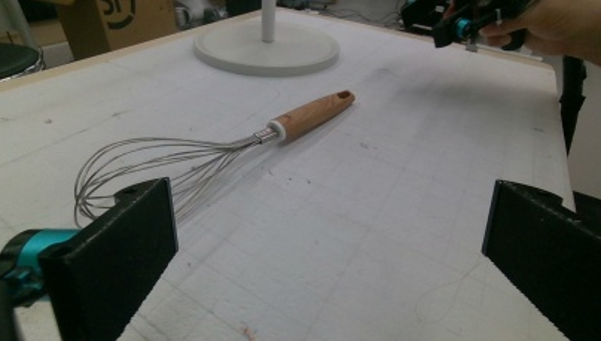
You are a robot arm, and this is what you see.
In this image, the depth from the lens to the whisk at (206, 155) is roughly 0.262 m.
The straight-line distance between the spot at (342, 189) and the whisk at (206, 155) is 0.114 m.
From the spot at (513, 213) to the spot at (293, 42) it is 0.445 m.
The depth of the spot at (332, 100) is 0.321 m.
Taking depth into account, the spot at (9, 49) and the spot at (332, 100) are 1.084 m apart.
